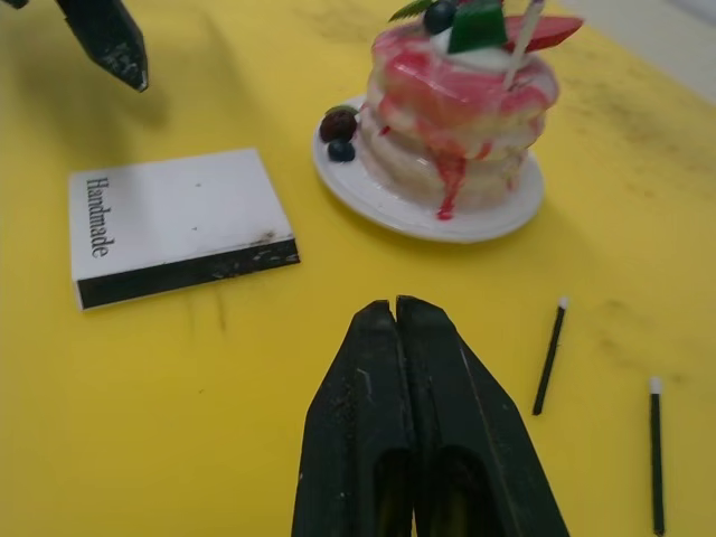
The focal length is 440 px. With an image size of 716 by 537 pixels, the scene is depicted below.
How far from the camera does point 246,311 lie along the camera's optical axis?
17.1 centimetres

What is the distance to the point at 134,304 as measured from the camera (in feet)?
0.545

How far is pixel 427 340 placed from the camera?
3.01 inches

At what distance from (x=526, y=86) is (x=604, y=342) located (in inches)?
4.50

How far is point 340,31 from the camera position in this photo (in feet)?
1.144

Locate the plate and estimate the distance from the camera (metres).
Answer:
[394, 212], 0.200 metres

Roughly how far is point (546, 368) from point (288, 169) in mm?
156

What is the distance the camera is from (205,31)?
31.6 cm

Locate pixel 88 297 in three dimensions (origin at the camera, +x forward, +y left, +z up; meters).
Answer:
(0.161, 0.101, -0.012)

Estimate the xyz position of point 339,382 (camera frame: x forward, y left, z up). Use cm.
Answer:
(7.0, 0.3, -1.9)

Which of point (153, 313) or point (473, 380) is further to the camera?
point (153, 313)

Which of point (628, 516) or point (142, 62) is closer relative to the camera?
point (628, 516)

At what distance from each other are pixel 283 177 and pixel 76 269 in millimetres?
104

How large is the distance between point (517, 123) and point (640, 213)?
5.00 inches

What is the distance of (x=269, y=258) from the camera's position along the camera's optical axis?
0.608 ft

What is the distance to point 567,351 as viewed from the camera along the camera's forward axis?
7.18 inches

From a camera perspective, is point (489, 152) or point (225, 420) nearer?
point (225, 420)

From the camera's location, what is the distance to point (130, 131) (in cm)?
23.2
